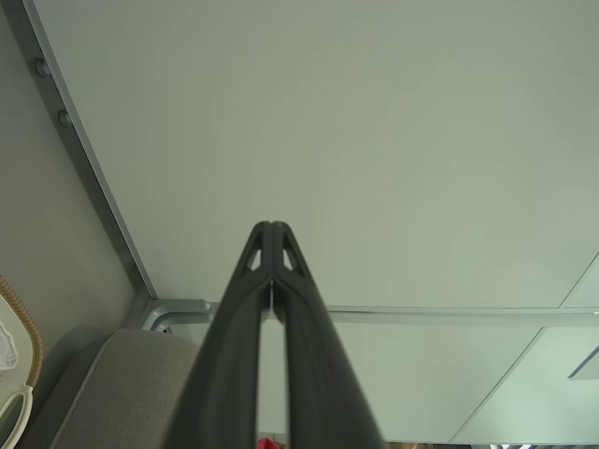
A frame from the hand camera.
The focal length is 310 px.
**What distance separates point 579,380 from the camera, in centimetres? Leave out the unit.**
115.2

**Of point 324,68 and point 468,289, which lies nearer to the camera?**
point 324,68

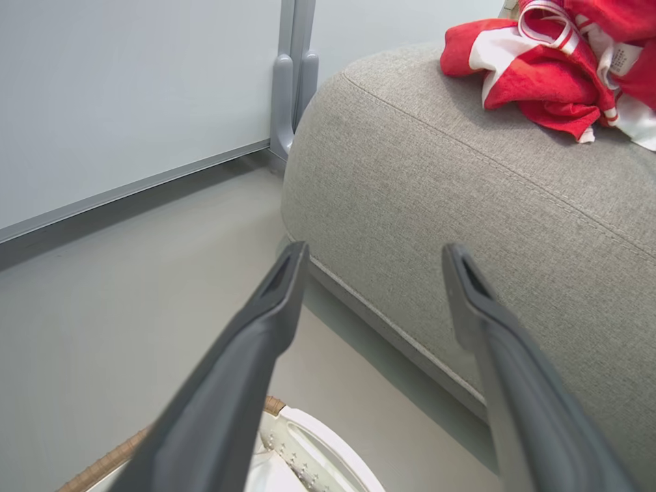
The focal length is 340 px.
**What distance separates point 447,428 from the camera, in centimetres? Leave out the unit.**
42.4

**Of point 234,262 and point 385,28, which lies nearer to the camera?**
point 234,262

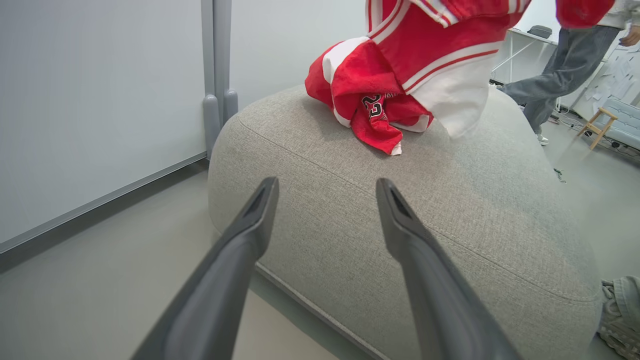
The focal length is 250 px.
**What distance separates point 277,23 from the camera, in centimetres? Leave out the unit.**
68.7

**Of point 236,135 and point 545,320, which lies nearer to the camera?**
point 545,320

